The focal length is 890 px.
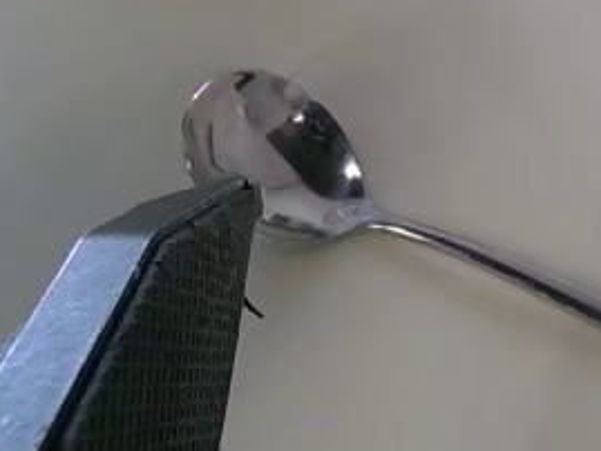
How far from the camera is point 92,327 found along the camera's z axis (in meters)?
0.070

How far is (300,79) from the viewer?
256 millimetres

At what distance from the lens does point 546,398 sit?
0.208m

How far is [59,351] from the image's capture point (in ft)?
0.225

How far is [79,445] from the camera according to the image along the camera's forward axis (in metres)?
0.064

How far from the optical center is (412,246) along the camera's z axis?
228 mm

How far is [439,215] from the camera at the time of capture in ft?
0.765

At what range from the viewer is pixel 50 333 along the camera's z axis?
0.232 ft

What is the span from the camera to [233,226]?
0.323 ft
